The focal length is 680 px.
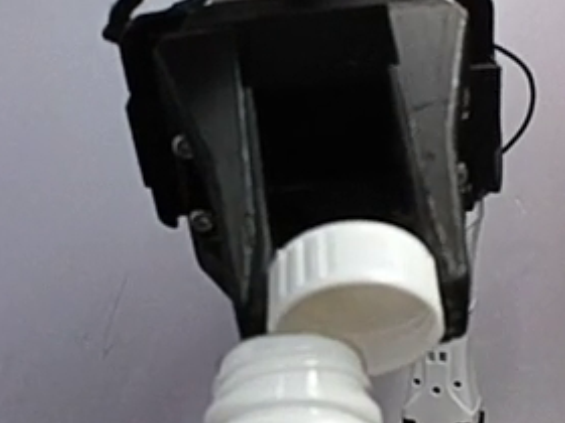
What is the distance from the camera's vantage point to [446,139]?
12.8 centimetres

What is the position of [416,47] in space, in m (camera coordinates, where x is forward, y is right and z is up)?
(0.144, 0.029, 0.036)

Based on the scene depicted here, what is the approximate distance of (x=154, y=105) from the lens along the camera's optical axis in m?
0.181

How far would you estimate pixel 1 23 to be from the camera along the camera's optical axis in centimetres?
81.3

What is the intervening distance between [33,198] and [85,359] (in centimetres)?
21.6

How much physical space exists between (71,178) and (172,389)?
29.2 cm

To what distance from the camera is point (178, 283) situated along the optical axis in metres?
0.809

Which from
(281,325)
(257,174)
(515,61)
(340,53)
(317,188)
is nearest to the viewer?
(281,325)

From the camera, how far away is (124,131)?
805 millimetres

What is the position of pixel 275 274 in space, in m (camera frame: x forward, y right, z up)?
(0.110, -0.001, -0.010)

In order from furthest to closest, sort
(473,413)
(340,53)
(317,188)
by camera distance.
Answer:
1. (473,413)
2. (317,188)
3. (340,53)

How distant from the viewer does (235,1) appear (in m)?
0.173

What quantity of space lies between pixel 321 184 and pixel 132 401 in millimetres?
716

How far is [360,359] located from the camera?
107 mm

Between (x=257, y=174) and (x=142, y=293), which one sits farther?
(x=142, y=293)

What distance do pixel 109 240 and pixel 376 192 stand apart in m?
0.677

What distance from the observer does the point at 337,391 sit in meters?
0.098

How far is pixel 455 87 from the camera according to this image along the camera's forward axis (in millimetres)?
137

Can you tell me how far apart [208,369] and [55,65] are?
0.425 meters

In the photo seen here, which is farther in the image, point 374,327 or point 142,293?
point 142,293

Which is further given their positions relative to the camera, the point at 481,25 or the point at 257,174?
the point at 481,25

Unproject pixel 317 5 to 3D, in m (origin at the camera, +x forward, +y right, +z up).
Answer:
(0.161, 0.009, 0.051)
